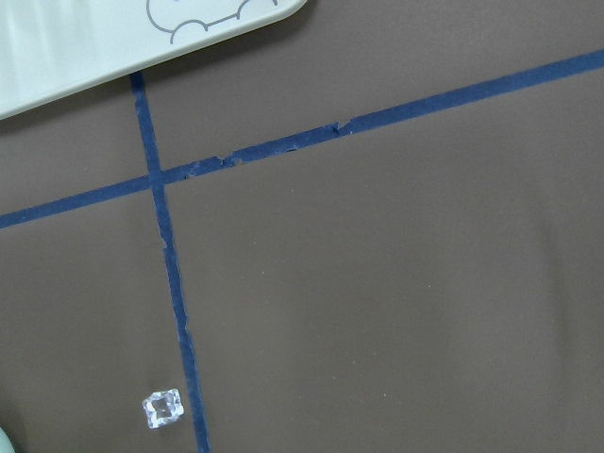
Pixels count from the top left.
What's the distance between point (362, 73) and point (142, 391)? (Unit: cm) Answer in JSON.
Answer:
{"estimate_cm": 26}
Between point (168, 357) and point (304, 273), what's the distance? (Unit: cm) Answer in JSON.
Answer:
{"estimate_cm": 11}
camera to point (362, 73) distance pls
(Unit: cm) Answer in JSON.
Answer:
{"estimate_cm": 27}
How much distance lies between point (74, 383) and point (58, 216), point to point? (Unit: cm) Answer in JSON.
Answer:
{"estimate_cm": 12}
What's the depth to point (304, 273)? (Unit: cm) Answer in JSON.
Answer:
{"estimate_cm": 28}
